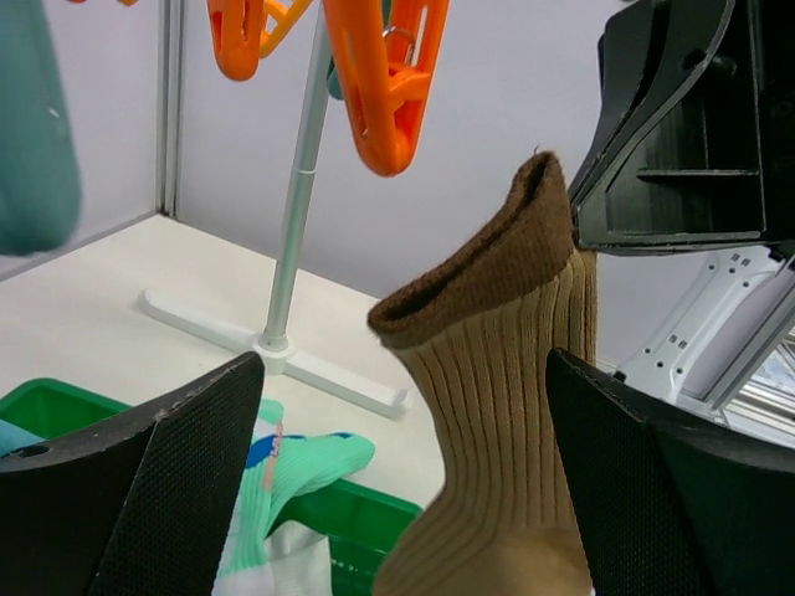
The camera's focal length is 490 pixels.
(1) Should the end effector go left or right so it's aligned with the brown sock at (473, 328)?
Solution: right
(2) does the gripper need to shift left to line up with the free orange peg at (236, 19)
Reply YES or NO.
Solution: YES
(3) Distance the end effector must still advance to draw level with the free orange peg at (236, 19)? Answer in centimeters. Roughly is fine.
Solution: 10 cm
